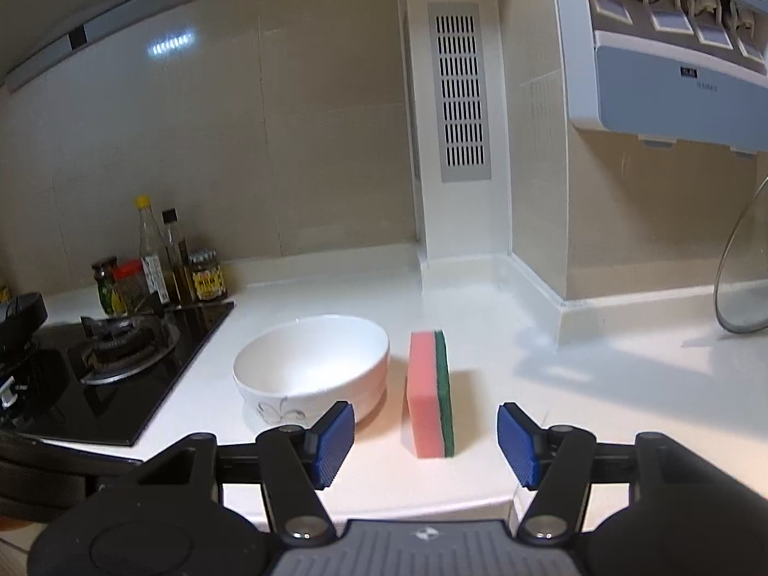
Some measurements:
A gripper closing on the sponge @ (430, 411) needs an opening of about 3.3 cm.
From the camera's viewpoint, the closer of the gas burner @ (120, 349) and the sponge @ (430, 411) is the sponge.
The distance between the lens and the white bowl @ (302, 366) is 44.1 cm.
